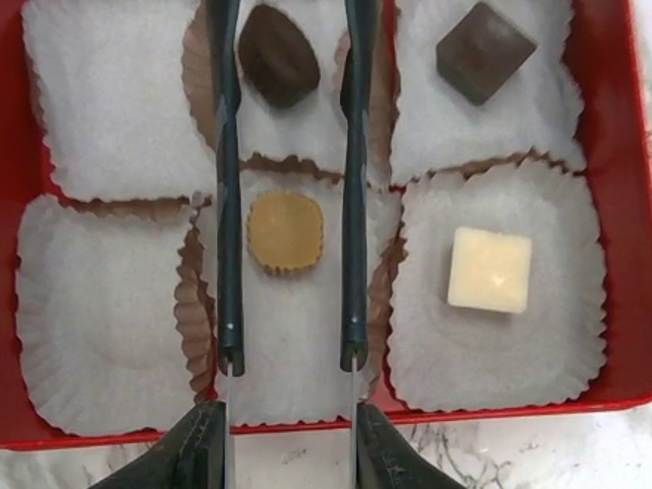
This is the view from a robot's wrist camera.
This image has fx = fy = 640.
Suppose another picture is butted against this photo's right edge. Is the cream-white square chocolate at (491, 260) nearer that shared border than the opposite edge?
yes
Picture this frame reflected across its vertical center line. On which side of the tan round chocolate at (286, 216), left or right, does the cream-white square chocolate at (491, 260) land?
left
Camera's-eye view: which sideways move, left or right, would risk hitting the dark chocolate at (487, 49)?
right
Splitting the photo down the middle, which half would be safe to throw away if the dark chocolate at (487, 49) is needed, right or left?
left
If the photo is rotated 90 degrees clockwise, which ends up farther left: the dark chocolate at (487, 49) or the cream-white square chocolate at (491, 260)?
the cream-white square chocolate
